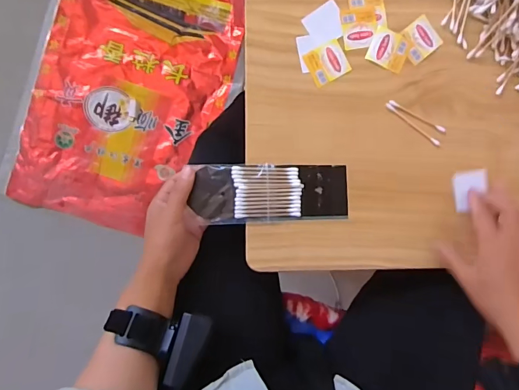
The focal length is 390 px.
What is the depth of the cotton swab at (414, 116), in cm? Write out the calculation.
Edges: (388, 101), (446, 132)
Real span ≈ 7.2 cm
Span in the image = √((446 − 388)² + (132 − 101)²) = 66 px
Distance from the camera = focal length × real span ÷ span in the image = 390 × 7.2 ÷ 66 = 42.5 cm
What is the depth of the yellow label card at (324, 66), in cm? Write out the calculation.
Edges: (308, 71), (344, 54)
Real span ≈ 4.4 cm
Span in the image = √((344 − 308)² + (71 − 54)²) = 40 px
Distance from the camera = focal length × real span ÷ span in the image = 390 × 4.4 ÷ 40 = 42.9 cm
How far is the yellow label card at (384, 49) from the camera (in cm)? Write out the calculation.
Edges: (370, 41), (406, 58)
Real span ≈ 4.4 cm
Span in the image = √((406 − 370)² + (58 − 41)²) = 40 px
Distance from the camera = focal length × real span ÷ span in the image = 390 × 4.4 ÷ 40 = 42.9 cm
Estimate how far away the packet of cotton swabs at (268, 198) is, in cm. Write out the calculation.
Edges: (188, 195), (347, 195)
Real span ≈ 17.5 cm
Span in the image = 347 − 188 = 159 px
Distance from the camera = focal length × real span ÷ span in the image = 390 × 17.5 ÷ 159 = 42.9 cm
